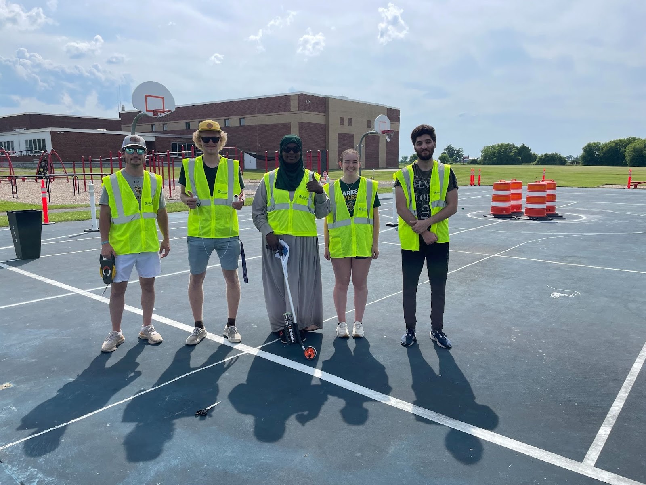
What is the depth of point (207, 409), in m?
3.697
